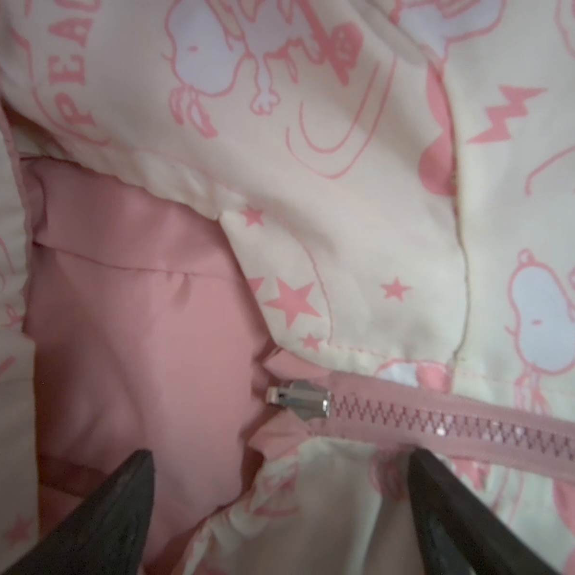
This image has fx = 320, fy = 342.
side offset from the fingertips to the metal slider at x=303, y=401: 8 mm to the right
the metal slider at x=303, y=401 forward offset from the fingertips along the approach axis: 10 mm
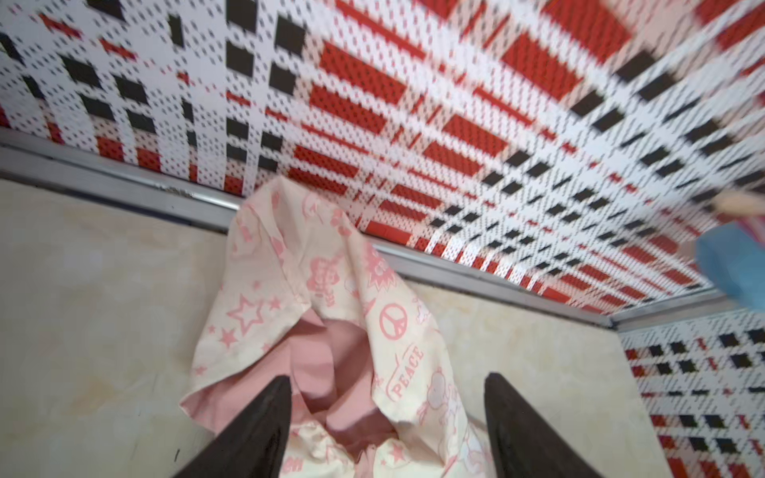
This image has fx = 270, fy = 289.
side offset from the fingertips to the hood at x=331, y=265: 53 mm to the left
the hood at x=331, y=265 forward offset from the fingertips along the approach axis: 158 mm
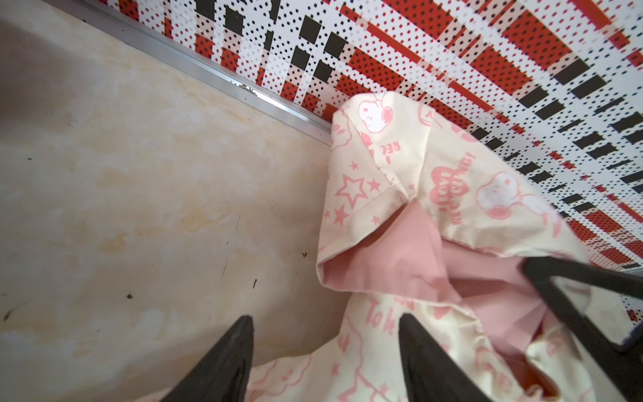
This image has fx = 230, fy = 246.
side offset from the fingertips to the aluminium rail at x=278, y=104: 62 mm to the left
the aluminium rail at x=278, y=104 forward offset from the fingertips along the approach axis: 260 mm
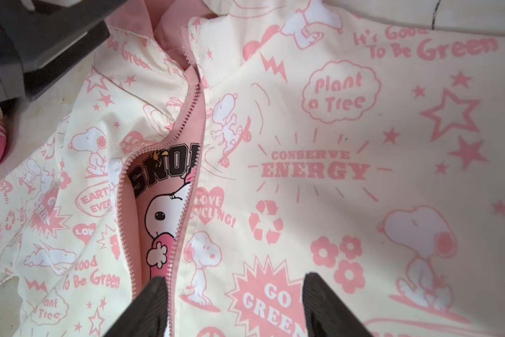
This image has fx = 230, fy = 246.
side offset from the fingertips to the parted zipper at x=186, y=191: 43 mm to the left
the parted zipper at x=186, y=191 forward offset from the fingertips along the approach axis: 114 mm
